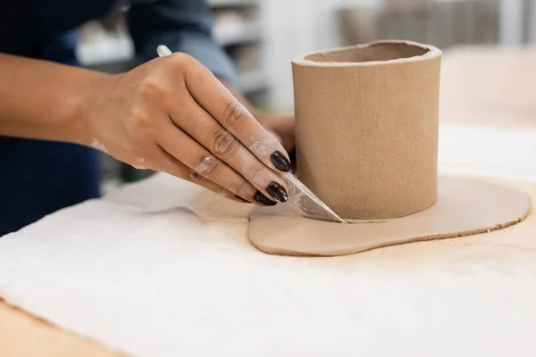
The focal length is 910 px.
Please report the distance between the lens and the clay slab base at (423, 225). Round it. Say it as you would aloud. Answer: Fifty-seven centimetres
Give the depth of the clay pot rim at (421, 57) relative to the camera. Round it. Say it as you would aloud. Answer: Fifty-six centimetres
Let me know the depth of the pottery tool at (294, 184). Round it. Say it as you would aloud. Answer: Fifty-eight centimetres
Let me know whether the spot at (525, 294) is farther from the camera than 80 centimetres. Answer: No
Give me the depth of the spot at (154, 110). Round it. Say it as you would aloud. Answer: Fifty-six centimetres
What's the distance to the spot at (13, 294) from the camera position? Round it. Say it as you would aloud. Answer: Fifty-one centimetres
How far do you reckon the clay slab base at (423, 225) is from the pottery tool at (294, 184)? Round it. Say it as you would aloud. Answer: Nine centimetres
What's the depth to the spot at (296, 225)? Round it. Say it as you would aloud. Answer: Fifty-eight centimetres
